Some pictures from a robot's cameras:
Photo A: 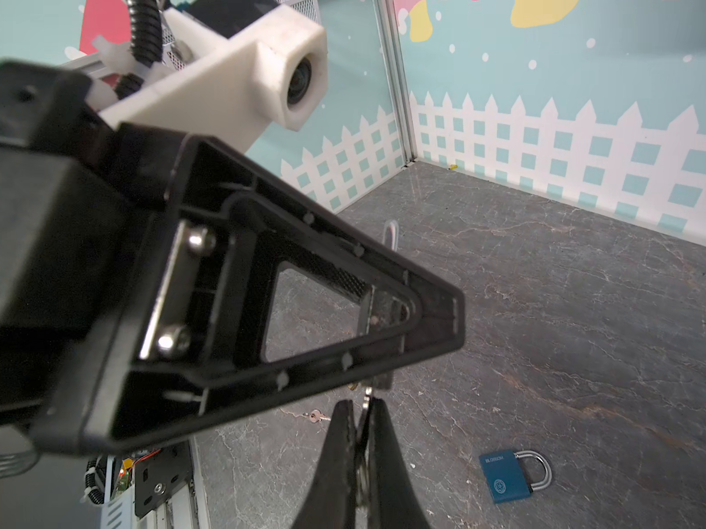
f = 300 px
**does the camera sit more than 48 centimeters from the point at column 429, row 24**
yes

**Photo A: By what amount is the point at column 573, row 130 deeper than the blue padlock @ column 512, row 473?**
It's 20.6 centimeters deeper.

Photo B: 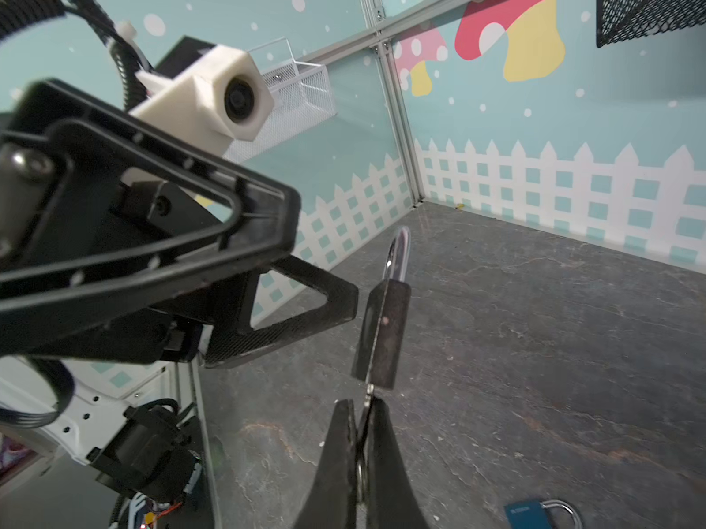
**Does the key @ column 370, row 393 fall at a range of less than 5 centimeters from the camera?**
no

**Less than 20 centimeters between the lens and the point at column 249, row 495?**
no

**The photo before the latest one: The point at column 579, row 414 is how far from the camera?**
It's 31.8 centimeters away.

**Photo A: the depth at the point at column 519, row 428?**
32.7 centimeters or so.

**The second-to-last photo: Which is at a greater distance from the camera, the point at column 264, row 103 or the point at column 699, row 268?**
The point at column 699, row 268 is the more distant one.

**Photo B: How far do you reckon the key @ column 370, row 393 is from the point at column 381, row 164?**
roughly 81.6 centimeters

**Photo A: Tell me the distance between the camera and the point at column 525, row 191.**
Maybe 64.1 centimeters.

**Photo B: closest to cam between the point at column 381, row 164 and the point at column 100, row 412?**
Closer: the point at column 100, row 412

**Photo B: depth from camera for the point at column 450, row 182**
80.0 centimeters from the camera.

